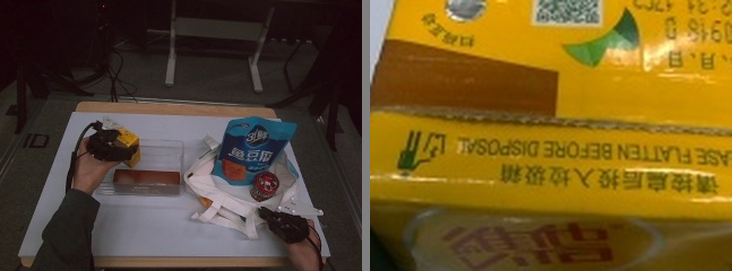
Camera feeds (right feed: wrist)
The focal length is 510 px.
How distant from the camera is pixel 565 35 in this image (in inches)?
2.52

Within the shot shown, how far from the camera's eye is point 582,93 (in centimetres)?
6.1

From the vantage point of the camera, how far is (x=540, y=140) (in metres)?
0.06

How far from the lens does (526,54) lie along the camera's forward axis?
63 millimetres

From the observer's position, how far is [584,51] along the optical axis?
0.06 meters

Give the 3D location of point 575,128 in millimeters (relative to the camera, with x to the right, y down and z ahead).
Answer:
(3, -1, 59)

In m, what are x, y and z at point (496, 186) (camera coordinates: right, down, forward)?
(-0.006, 0.006, 0.056)

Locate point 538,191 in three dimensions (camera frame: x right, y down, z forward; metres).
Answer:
(-0.001, 0.006, 0.055)

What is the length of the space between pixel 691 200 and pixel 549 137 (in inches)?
0.67

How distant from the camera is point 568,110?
0.196 ft

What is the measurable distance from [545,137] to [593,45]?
14mm

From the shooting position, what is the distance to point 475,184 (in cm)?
5.6

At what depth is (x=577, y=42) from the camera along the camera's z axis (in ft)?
0.21

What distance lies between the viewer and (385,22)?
29.0 centimetres
